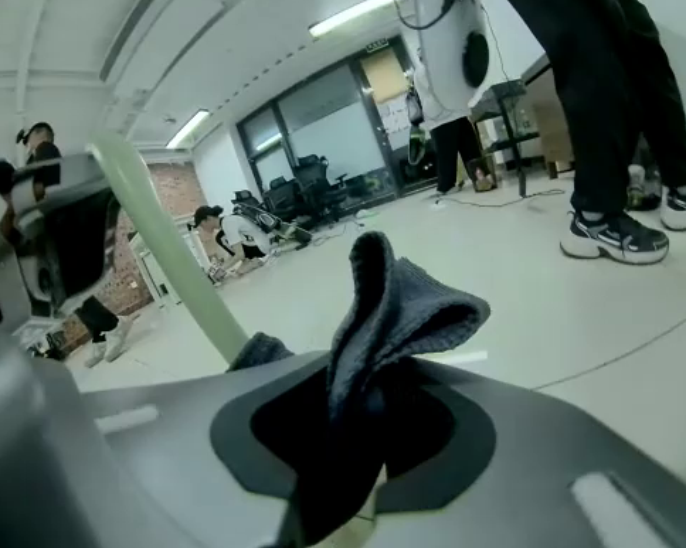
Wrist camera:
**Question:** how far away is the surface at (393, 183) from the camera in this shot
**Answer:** approximately 312 centimeters

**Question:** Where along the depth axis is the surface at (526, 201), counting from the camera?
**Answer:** approximately 78 centimeters

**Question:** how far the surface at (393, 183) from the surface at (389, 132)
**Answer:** approximately 81 centimeters

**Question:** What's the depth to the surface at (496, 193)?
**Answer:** approximately 116 centimeters

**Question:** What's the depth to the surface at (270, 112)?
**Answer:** approximately 328 centimeters

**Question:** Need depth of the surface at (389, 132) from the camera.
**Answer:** approximately 281 centimeters

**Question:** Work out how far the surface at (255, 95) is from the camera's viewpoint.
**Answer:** approximately 299 centimeters

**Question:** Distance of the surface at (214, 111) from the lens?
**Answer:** approximately 301 centimeters

